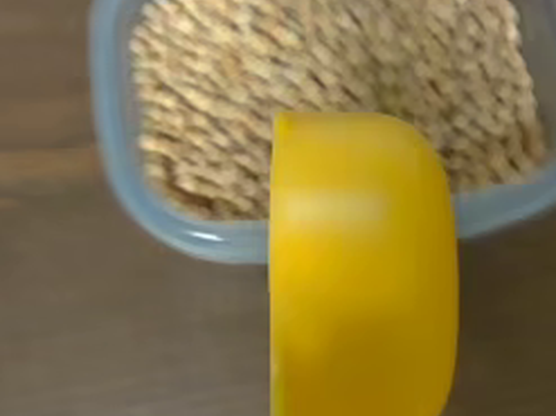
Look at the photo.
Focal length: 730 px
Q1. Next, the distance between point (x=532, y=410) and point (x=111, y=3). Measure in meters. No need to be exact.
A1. 0.21 meters

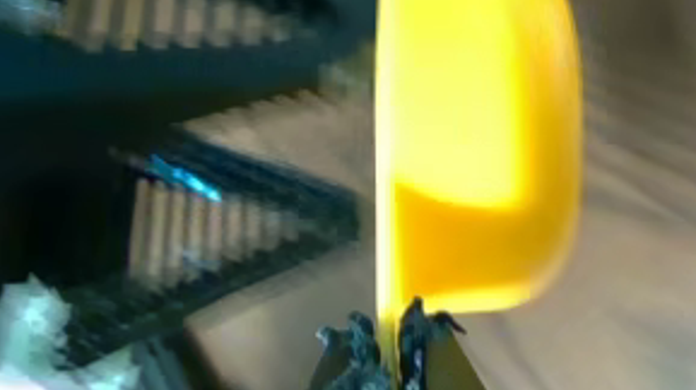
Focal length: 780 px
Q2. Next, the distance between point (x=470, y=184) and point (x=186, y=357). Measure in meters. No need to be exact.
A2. 0.43 meters

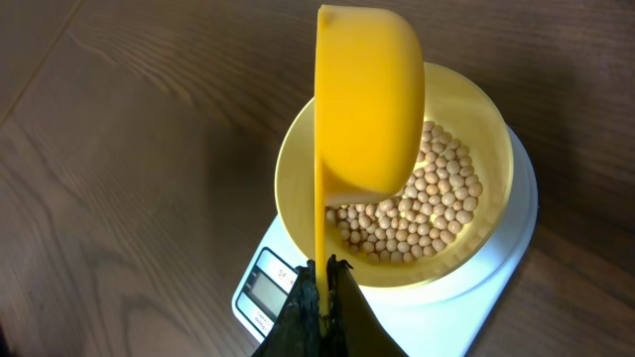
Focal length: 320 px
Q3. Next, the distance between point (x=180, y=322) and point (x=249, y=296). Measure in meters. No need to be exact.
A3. 0.09 meters

